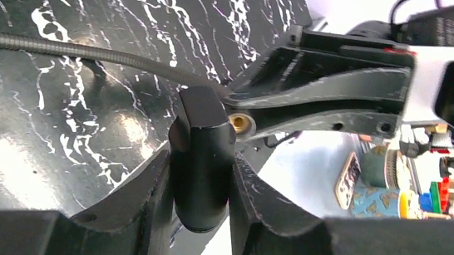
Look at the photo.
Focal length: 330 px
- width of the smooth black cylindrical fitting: 2.4 cm
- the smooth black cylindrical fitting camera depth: 10.7 cm
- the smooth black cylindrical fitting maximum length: 6.0 cm
